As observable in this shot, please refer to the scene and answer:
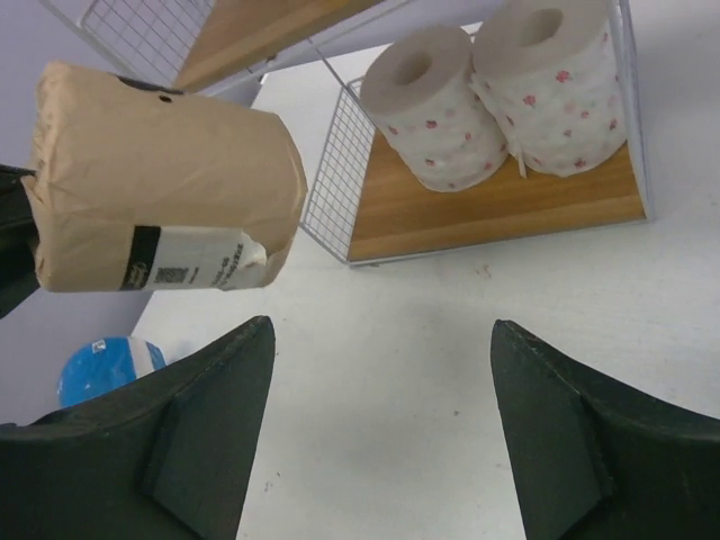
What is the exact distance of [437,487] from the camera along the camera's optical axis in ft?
1.225

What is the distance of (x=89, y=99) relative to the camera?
8.43 inches

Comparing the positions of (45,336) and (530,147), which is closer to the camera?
(530,147)

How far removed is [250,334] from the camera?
0.129 metres

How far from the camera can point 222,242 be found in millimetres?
236

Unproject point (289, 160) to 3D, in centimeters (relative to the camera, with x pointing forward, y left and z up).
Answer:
(24.8, 3.5, 5.5)

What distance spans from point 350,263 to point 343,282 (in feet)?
0.073

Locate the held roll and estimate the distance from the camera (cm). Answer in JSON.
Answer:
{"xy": [154, 214], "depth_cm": 21.7}

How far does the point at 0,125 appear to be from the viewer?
0.635 meters

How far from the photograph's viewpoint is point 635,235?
376 mm

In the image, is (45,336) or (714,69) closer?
(714,69)

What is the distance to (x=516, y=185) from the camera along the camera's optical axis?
447 mm

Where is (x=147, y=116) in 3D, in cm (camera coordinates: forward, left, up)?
(22.3, 9.4, 6.9)

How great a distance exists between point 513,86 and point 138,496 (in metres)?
0.363

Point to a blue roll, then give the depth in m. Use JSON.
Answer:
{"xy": [109, 366], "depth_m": 0.542}

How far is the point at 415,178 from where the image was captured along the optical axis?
0.528 m

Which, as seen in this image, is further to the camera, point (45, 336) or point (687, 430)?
point (45, 336)

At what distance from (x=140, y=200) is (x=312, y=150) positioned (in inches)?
19.75

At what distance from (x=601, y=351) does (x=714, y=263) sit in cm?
10.2
